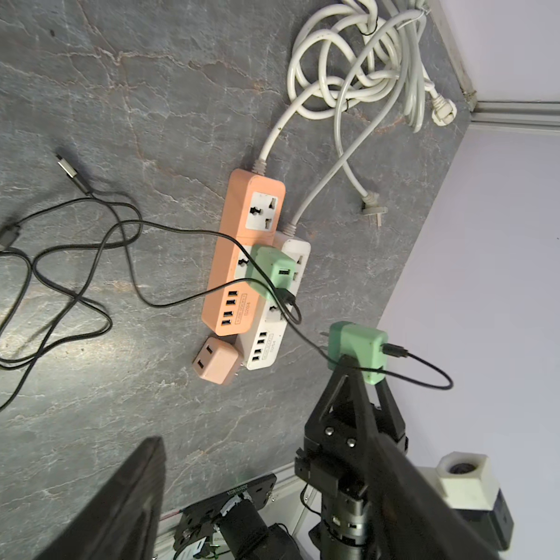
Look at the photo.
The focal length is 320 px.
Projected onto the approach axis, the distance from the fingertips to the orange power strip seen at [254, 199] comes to 9 in.
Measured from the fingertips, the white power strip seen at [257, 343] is 11 in away.
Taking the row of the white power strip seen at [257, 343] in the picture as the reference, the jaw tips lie below it.
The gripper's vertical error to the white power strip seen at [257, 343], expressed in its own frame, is 6 in down.
